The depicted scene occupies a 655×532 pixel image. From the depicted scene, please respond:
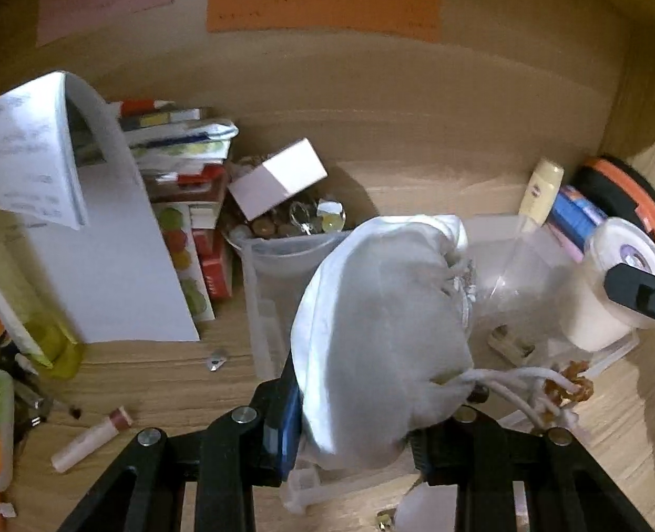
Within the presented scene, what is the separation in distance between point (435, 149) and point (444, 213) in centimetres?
9.0

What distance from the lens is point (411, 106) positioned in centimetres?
28.6

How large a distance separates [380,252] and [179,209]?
6.51 inches

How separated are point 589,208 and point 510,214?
4.71 inches

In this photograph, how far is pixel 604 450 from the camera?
0.153 m

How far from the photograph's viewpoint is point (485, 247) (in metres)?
0.266

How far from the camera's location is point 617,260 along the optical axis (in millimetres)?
120

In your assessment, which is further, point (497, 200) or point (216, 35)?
point (497, 200)

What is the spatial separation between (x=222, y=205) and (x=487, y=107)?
0.292m

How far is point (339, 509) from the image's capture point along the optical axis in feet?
0.497

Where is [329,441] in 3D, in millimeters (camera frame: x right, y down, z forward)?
(0, 39, 65)

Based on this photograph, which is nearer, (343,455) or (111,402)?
(343,455)

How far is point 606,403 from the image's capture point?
0.185 m

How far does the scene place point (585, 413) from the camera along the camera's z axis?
183mm

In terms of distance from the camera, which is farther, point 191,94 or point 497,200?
point 497,200

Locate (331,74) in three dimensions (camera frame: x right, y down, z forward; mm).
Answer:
(0, -173, 255)

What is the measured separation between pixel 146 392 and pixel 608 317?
0.985 feet

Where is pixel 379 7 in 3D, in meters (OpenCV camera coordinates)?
(0.040, -0.229, 0.215)

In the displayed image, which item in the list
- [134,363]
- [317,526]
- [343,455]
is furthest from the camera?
[134,363]

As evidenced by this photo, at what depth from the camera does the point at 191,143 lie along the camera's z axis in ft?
0.617

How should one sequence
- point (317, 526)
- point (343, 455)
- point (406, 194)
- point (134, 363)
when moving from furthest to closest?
point (406, 194) → point (134, 363) → point (317, 526) → point (343, 455)

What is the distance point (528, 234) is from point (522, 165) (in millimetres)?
152

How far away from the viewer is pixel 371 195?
1.138 ft
